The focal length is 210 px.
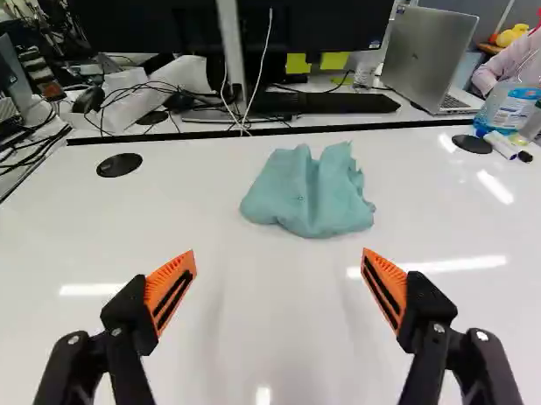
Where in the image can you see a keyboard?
(326, 103)

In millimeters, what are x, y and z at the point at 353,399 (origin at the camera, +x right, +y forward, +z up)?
(77, 182, -183)

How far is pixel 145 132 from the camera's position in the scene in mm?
544

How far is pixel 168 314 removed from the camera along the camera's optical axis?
0.14m

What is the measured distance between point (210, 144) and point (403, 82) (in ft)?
2.15

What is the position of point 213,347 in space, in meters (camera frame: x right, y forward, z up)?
(-0.060, 0.213, -0.152)

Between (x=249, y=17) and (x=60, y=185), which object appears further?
(x=249, y=17)

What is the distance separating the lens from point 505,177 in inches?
16.12

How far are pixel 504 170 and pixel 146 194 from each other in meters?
0.73

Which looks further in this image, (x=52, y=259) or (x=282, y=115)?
(x=282, y=115)

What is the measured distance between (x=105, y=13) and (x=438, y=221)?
0.78 meters

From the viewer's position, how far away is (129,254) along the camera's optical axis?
289 millimetres

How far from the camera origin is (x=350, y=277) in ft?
0.88

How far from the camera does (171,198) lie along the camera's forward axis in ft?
1.22

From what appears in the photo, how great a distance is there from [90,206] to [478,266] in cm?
59.7

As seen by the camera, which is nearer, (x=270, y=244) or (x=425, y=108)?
(x=270, y=244)

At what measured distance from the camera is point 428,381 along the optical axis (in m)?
0.08

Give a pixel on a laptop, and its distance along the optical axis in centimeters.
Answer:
[432,57], 56.1 centimeters

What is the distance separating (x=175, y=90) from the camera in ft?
2.10

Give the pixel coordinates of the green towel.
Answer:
[306, 195]
